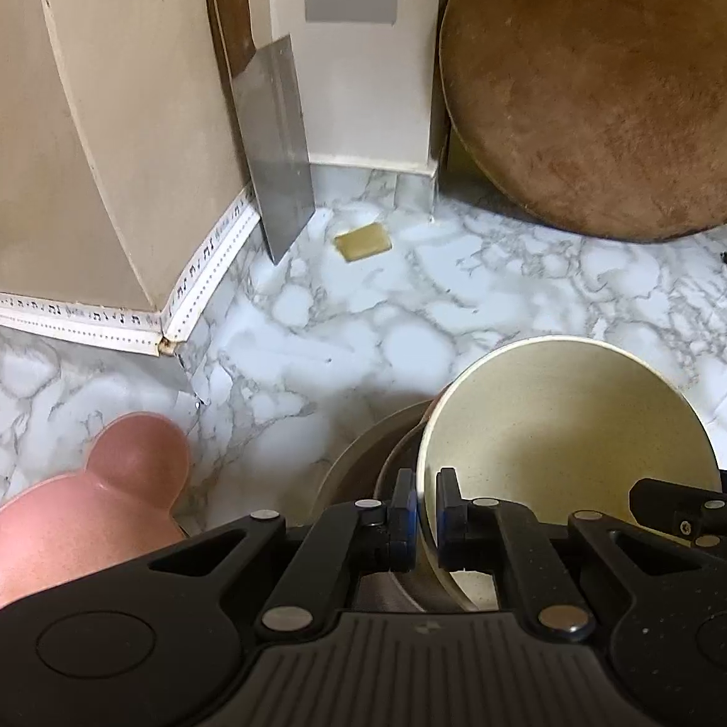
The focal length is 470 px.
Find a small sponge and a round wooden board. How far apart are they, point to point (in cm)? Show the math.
Small sponge: pixel (362, 242), depth ≈ 43.7 cm
Round wooden board: pixel (633, 87), depth ≈ 33.0 cm
Offset across the image ≈ 27.3 cm
Depth offset = 43.7 - 33.0 = 10.7 cm
Total distance = sqrt(offset across the image^2 + depth offset^2) = sqrt(27.3^2 + 10.7^2) = 29.3 cm
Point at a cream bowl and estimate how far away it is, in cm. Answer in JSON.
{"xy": [564, 427], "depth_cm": 18.5}
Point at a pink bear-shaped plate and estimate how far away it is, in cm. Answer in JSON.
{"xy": [60, 515], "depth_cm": 22.4}
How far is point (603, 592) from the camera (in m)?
0.068
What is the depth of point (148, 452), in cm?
25.6
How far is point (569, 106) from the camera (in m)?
0.357
